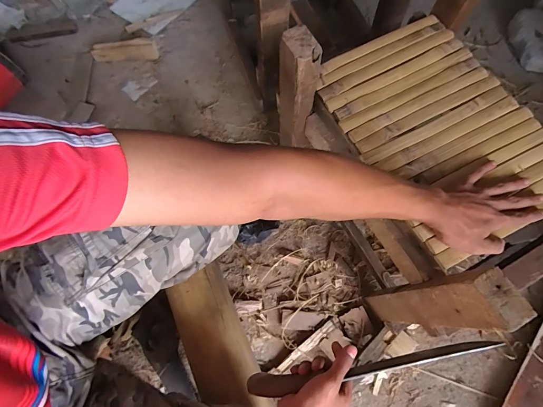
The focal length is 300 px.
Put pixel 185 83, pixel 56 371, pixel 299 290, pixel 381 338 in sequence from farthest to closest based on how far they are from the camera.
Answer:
pixel 185 83 → pixel 299 290 → pixel 381 338 → pixel 56 371

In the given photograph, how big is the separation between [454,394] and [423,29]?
28.90 inches

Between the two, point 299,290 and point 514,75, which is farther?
point 514,75

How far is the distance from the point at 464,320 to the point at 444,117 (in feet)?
1.042

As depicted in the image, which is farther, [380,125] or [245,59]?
[245,59]

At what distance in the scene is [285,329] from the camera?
68.0 centimetres

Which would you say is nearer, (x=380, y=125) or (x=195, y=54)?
(x=380, y=125)

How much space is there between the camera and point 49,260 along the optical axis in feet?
1.410

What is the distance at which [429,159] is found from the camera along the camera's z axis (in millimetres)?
472

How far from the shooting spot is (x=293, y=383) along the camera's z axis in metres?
0.429

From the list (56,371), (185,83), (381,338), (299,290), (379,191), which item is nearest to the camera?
(379,191)

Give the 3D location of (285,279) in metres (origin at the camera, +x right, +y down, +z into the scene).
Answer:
(0.035, 0.180, 0.724)

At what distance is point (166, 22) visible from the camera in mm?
986

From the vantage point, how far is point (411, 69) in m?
0.534

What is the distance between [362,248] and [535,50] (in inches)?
33.64

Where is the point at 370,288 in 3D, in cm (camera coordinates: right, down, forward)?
(23.4, 20.1, 72.0)

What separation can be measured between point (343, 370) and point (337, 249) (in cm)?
36.8

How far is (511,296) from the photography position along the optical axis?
306 mm

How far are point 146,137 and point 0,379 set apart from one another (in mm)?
217

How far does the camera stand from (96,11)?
1.004m

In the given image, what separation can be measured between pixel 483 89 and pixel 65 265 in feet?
2.339

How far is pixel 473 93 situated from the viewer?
1.675ft

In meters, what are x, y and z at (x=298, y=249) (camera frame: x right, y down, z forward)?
(0.064, 0.112, 0.734)
